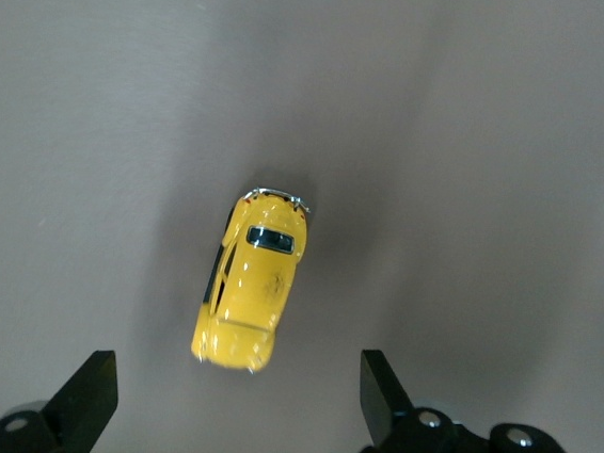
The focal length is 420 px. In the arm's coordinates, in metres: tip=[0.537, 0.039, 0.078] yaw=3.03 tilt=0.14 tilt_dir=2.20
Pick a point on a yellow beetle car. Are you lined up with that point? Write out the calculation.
Yellow beetle car: at (260, 251)
Where the gripper would land: (236, 304)
Gap right in the picture ≈ 0.013 m
Gap up in the picture ≈ 0.026 m
Picture right, in the arm's axes = (cos(yaw), sin(yaw)) = (cos(3.03), sin(3.03)) = (-0.994, 0.111)
Picture up, in the arm's axes = (-sin(yaw), cos(yaw)) = (-0.111, -0.994)
Move = gap right * picture right + gap up * picture up = 0.013 * (-0.994, 0.111) + 0.026 * (-0.111, -0.994) = (-0.016, -0.024) m
Goal = tip + move = (0.537, 0.039) + (-0.016, -0.024) = (0.521, 0.015) m
Length of the move = sqrt((-0.016)^2 + (-0.024)^2) = 0.029 m
Lined up (within 0.02 m)? 0.029 >= 0.02, so no
